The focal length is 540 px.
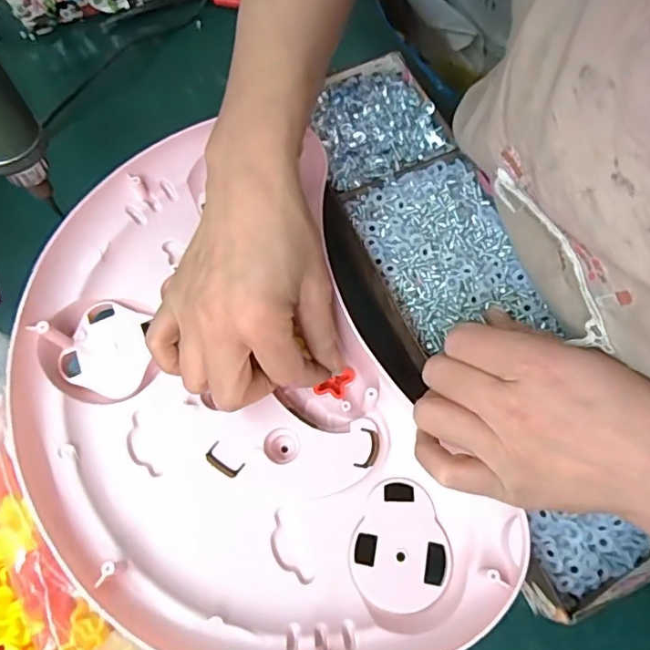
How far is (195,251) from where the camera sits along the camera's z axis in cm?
30.0

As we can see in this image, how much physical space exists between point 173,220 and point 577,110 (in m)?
0.266

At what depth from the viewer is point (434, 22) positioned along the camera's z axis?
1004 millimetres

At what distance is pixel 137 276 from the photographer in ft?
1.200

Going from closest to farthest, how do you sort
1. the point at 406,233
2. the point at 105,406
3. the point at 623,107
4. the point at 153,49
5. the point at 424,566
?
1. the point at 623,107
2. the point at 424,566
3. the point at 105,406
4. the point at 406,233
5. the point at 153,49

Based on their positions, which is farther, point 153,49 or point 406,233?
point 153,49

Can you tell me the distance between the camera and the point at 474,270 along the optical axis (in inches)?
13.92

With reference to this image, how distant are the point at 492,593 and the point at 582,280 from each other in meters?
0.163

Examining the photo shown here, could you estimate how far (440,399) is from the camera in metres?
0.274

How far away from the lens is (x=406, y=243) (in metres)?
0.360

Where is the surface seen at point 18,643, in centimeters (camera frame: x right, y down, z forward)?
(-16.1, 16.7, 28.8)

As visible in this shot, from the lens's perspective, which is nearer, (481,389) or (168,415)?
(481,389)

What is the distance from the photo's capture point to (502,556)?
277 mm

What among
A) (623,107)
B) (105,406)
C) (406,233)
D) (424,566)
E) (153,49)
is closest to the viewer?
(623,107)

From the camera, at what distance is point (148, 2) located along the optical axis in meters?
0.512

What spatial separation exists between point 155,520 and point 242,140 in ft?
0.701

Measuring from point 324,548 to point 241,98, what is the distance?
0.252 m

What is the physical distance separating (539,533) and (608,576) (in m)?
0.048

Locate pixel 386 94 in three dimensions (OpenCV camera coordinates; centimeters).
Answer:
(4.6, -17.2, 40.1)

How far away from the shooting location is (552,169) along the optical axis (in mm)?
222

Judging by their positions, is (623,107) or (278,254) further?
(278,254)

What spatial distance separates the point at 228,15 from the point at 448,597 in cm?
50.9

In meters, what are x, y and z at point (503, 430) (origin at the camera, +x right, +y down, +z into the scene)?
(0.084, 0.050, 0.255)
